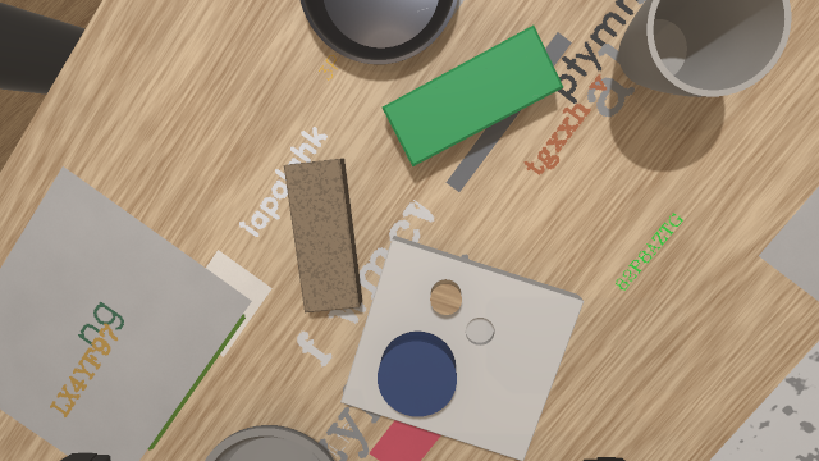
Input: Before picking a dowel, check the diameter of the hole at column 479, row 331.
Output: Approximately 1.4 cm.
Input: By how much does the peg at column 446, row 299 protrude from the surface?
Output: Approximately 0.9 cm.
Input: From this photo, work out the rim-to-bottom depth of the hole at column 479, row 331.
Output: Approximately 0.4 cm.
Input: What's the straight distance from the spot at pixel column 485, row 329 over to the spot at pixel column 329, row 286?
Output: Approximately 8.0 cm.
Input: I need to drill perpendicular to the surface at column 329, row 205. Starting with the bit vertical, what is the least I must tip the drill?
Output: Approximately 0 deg.
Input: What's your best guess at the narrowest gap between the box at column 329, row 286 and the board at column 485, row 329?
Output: Approximately 0.5 cm.
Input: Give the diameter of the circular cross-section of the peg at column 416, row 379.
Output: Approximately 3.8 cm.
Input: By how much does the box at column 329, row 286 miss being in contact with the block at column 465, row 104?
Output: Approximately 2.9 cm.
